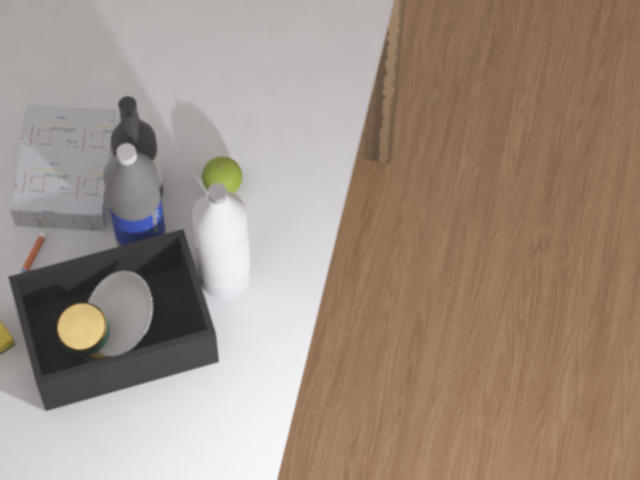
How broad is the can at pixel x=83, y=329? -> Around 0.1 m.
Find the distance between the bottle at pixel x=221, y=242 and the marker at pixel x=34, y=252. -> Around 0.4 m.
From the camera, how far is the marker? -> Around 3.2 m.
